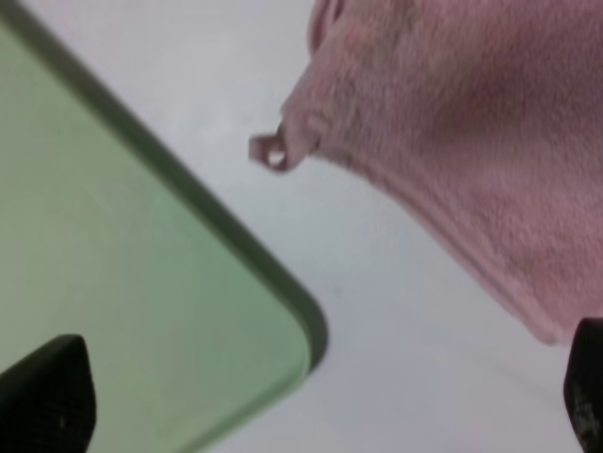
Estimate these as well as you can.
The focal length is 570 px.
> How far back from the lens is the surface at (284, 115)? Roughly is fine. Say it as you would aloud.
twenty-two centimetres
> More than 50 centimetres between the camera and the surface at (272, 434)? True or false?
false
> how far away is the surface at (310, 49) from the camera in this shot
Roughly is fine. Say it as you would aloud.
twenty-four centimetres
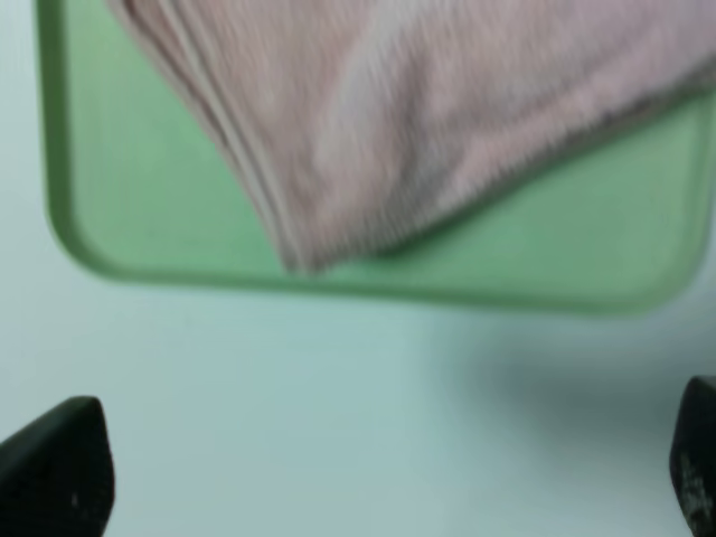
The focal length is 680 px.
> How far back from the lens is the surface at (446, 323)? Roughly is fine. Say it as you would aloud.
thirty centimetres
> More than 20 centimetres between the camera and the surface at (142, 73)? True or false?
true
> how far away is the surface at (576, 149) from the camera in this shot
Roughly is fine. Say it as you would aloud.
twenty-seven centimetres
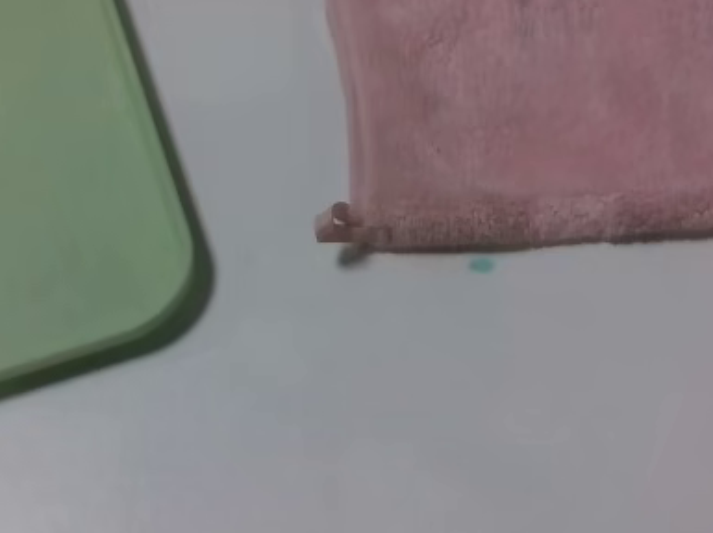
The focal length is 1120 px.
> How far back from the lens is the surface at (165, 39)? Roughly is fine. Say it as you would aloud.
forty-eight centimetres
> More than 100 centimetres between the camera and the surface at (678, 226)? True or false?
false
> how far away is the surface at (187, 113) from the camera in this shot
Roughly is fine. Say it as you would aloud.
forty-six centimetres
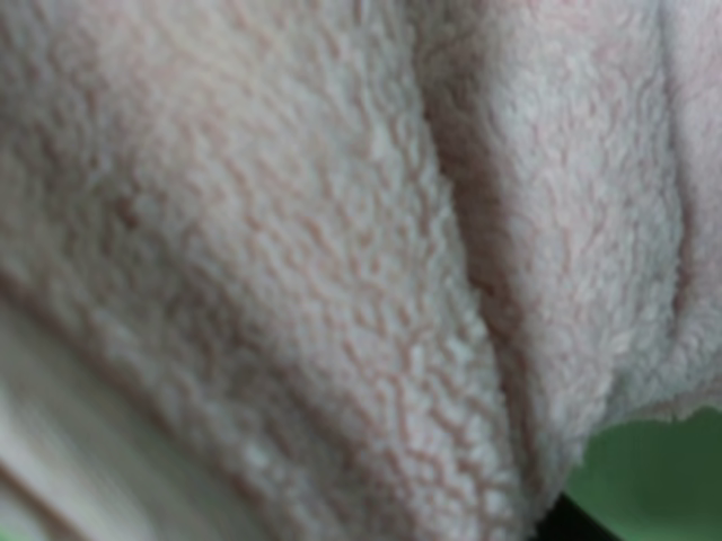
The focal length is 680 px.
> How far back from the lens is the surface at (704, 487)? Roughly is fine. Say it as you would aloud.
twenty centimetres
